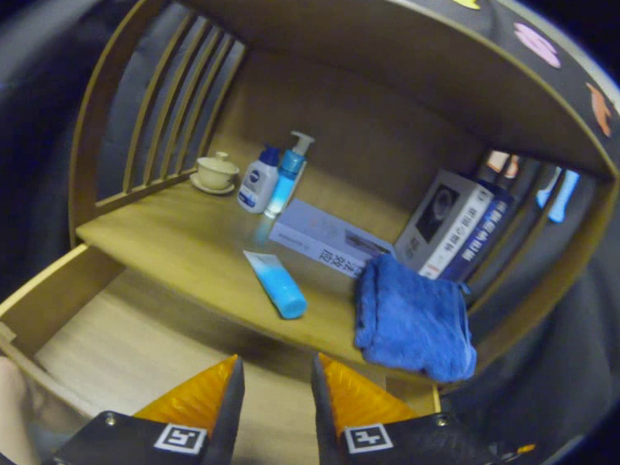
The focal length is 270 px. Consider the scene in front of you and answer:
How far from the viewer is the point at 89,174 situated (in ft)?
0.907

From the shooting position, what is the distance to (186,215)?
419mm

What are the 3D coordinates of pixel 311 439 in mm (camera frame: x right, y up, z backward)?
(11, -304, -251)

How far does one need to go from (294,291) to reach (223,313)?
0.082 metres

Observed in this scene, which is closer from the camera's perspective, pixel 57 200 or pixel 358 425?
pixel 358 425

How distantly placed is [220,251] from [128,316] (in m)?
0.185

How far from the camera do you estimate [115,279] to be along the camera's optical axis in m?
0.363

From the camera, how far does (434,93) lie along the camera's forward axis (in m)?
0.352

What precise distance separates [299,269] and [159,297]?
0.762 feet

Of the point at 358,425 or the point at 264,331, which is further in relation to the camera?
the point at 264,331

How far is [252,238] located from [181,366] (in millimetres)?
246

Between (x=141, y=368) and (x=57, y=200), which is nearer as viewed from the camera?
(x=141, y=368)

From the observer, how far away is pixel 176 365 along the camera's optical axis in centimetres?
28.5

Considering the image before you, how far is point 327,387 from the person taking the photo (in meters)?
0.101

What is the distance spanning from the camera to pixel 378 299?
1.005 ft

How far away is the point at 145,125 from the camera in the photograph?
340 millimetres

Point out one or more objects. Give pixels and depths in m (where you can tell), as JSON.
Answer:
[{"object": "pulled-out drawer", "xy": [145, 337], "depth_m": 0.299}, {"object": "saucer", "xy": [217, 192]}]

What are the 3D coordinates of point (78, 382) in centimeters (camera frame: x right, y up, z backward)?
(-28.2, -20.4, -18.6)
